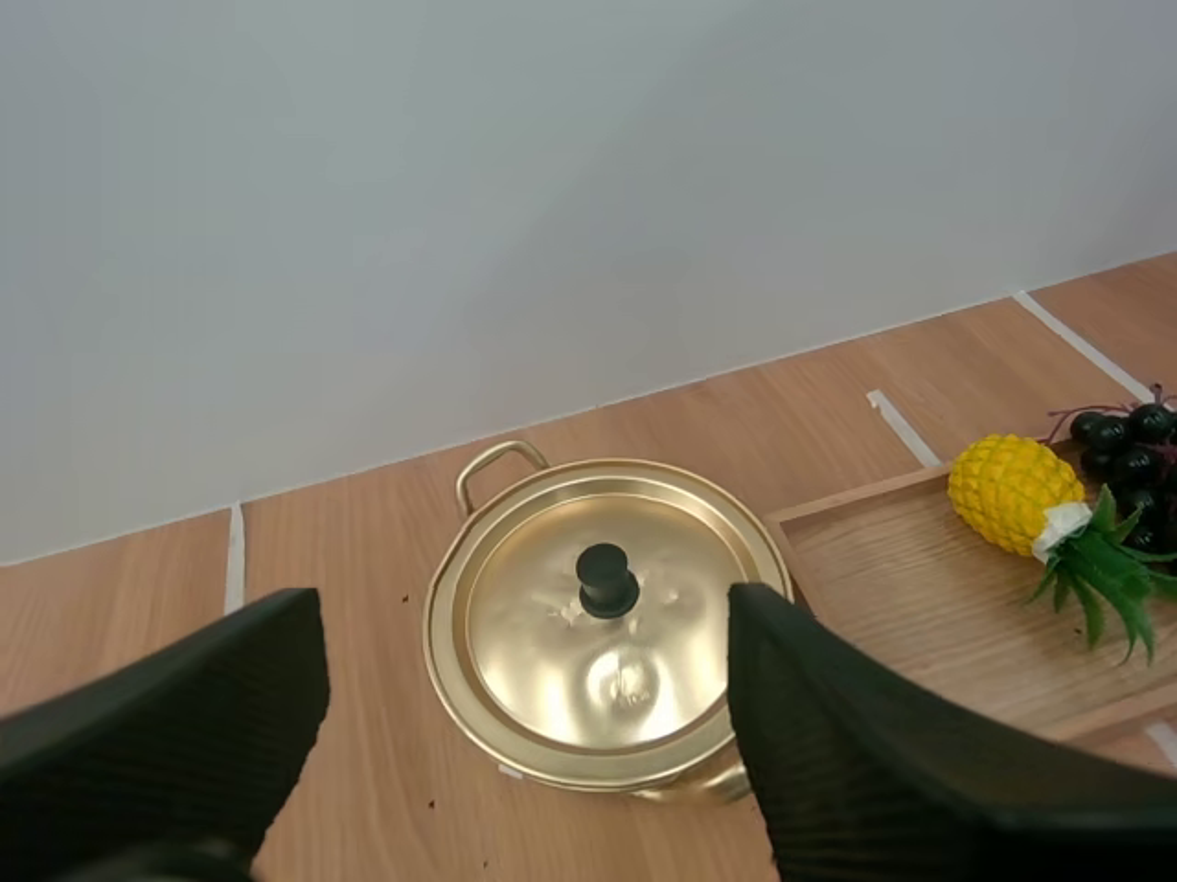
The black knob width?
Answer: In reality, the black knob is 0.02 meters wide.
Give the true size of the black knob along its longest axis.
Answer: The overall length of the black knob works out to 0.03 meters.
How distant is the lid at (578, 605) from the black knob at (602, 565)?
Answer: The real-world distance between the black knob at (602, 565) and the lid at (578, 605) is approximately 0.03 meters.
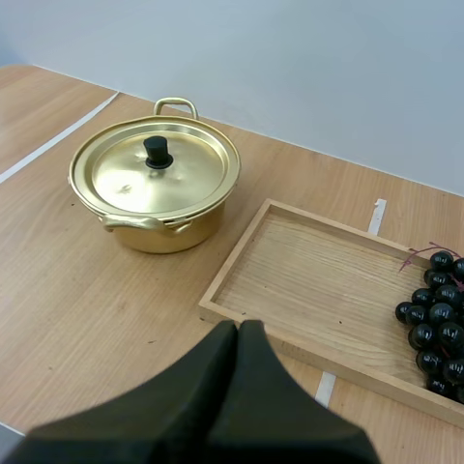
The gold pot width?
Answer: In reality, the gold pot is 0.17 meters wide.
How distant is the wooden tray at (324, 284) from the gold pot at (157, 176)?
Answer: The real-world distance between the gold pot at (157, 176) and the wooden tray at (324, 284) is approximately 0.20 meters.
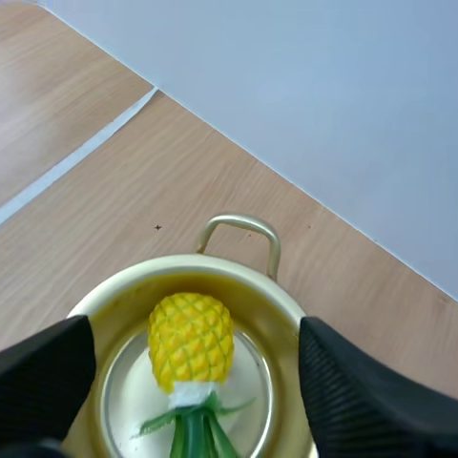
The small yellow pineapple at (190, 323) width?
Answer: In reality, the small yellow pineapple at (190, 323) is 0.05 meters wide.
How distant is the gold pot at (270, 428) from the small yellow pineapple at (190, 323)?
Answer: The real-world distance between the small yellow pineapple at (190, 323) and the gold pot at (270, 428) is approximately 0.10 meters.
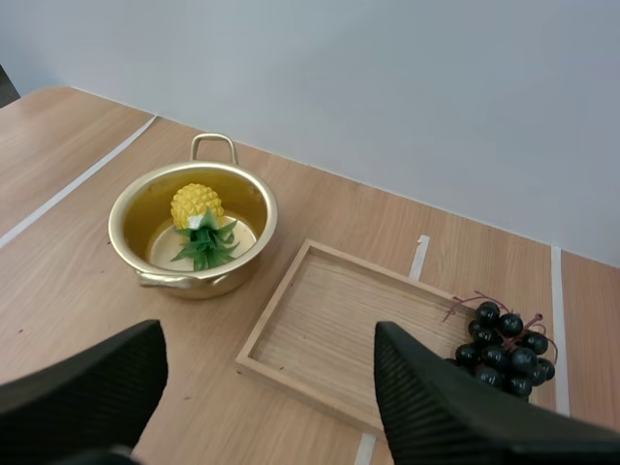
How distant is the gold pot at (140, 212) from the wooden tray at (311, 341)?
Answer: The real-world distance between the wooden tray at (311, 341) and the gold pot at (140, 212) is approximately 0.23 meters.
